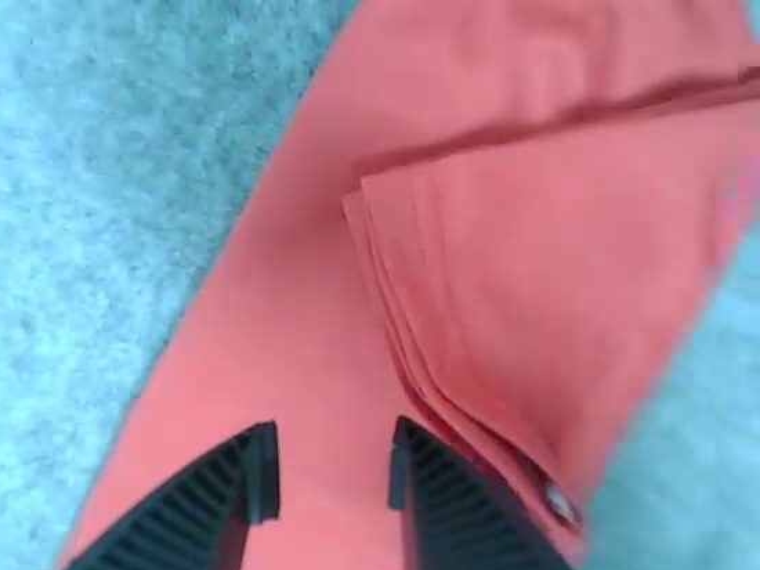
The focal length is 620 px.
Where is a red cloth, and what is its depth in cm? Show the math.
Location: (531, 158)
Opposite edges: (246, 210), (632, 408)
Size in pixels = sqrt((632 - 246)^2 + (408 - 210)^2) = 434 px
Real size: about 13.1 cm
Distance = focal length * real size / size in pixels = 620 * 13.1 / 434 = 18.7 cm
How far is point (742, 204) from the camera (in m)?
0.170
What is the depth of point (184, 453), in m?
0.213
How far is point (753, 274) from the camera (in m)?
0.174
